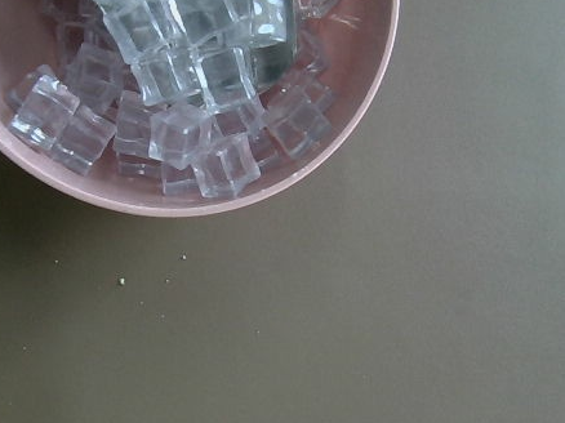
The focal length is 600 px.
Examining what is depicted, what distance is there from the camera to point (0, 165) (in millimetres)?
324

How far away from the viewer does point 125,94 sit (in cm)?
28.1

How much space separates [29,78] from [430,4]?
9.54 inches

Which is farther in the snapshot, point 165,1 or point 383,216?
point 383,216

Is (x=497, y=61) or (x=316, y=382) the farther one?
(x=497, y=61)

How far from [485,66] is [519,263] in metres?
0.125

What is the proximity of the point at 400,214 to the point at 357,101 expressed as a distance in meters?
0.118

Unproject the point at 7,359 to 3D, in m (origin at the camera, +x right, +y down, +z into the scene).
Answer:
(-0.152, 0.081, 0.317)

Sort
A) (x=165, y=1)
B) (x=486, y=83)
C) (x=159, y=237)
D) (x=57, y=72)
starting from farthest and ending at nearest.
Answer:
(x=486, y=83)
(x=159, y=237)
(x=57, y=72)
(x=165, y=1)

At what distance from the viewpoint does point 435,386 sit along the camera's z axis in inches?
14.44

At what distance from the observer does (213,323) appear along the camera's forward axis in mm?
342

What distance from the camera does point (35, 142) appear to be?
0.263 metres

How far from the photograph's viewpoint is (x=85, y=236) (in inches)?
13.00

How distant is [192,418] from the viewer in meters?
0.336

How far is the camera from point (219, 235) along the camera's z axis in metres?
0.346

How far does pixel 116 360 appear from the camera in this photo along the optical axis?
1.080 ft

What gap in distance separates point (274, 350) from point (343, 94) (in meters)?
0.153

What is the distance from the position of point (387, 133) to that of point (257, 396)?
0.176 metres

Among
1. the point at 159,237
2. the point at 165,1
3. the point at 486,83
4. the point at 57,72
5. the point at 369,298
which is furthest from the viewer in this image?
the point at 486,83

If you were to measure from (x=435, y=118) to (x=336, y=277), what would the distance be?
4.59 inches

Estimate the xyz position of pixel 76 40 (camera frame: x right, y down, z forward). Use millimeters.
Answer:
(-106, -88, 307)

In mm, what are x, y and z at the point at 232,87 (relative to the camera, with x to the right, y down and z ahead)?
(-22, -55, 265)

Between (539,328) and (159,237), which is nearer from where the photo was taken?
(159,237)
